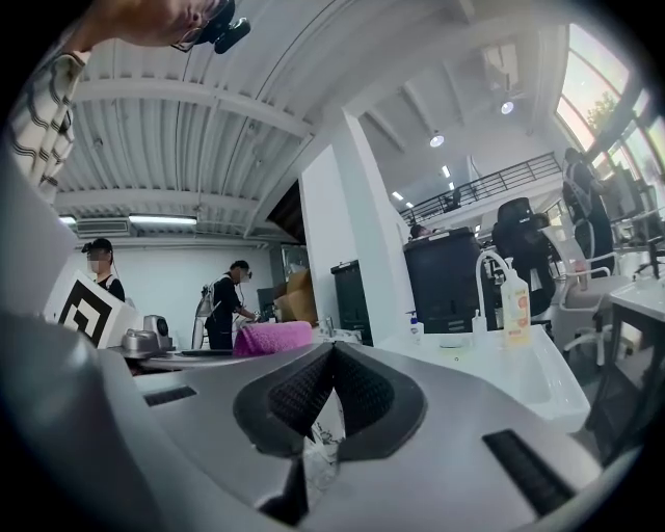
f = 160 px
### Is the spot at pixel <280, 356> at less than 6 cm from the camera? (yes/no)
No

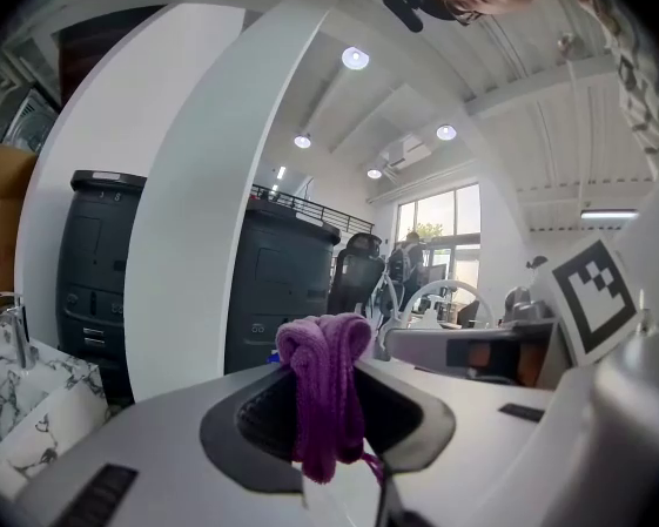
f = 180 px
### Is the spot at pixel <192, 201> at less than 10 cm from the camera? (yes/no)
No

